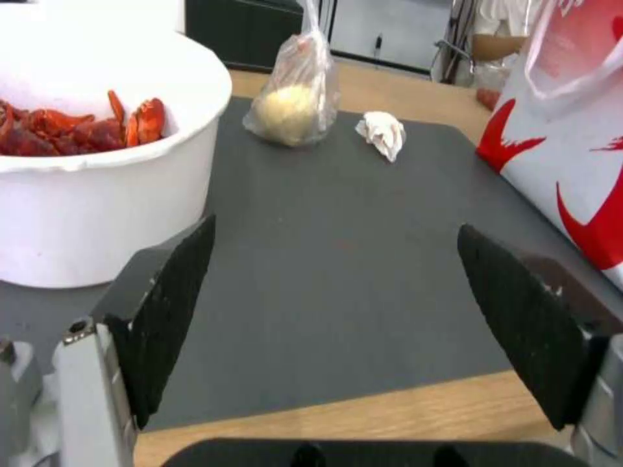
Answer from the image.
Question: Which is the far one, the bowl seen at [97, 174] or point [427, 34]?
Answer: point [427, 34]

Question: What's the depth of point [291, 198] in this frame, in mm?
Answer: 353

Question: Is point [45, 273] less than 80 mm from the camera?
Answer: no

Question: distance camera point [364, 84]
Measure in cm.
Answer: 68

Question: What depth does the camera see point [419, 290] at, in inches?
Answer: 12

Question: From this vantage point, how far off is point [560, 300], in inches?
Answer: 3

